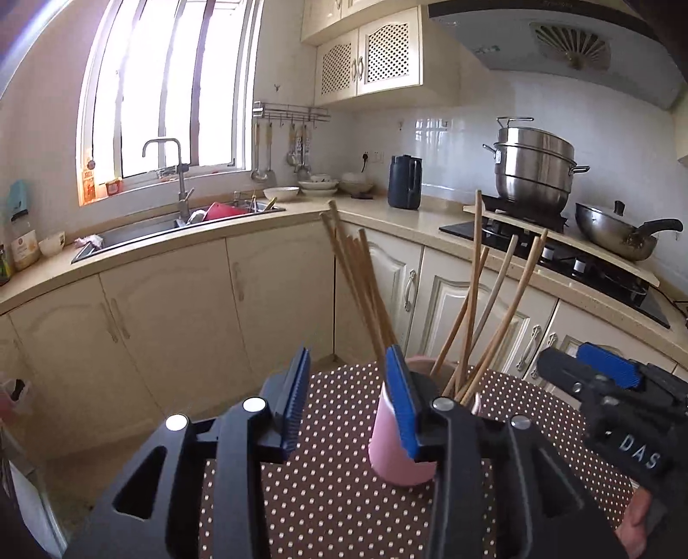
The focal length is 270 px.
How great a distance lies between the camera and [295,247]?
94.2 centimetres

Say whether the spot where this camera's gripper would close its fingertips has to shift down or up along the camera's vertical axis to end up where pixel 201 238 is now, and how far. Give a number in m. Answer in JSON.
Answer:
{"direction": "up", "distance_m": 0.182}

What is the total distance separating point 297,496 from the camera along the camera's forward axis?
192 millimetres

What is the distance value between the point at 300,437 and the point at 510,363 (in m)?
0.607

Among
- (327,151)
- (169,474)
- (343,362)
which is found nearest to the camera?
(169,474)

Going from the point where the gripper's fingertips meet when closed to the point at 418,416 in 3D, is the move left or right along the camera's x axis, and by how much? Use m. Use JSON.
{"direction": "right", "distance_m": 0.022}

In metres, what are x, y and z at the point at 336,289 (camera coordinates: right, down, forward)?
(-0.042, 0.010, 1.145)

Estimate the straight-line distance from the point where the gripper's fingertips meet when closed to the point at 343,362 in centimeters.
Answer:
120.1

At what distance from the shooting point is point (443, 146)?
114.7 cm

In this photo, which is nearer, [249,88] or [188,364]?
[188,364]

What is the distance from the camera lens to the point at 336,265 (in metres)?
1.101

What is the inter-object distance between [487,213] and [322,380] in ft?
2.171

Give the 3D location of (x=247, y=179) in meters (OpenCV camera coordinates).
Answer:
(-0.526, -0.569, 1.243)

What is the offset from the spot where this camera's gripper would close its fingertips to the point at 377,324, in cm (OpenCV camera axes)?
(2.5, -0.5, 7.4)

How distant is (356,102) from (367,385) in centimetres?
141.6

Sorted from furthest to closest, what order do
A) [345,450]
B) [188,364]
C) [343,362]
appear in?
[343,362] → [188,364] → [345,450]

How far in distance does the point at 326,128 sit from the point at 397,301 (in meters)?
1.176

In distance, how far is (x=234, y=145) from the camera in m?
1.208

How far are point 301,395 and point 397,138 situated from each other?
5.120 feet

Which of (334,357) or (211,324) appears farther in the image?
(334,357)

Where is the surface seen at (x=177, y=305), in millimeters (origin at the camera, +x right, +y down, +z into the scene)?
(-537, 59, 713)

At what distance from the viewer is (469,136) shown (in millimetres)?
1021

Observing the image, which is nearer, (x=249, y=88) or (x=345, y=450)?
(x=345, y=450)

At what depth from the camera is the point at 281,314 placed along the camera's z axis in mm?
1012

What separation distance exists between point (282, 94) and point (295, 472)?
1609 mm

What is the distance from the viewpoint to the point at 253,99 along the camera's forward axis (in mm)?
1077

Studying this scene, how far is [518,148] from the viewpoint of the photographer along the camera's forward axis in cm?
58.0
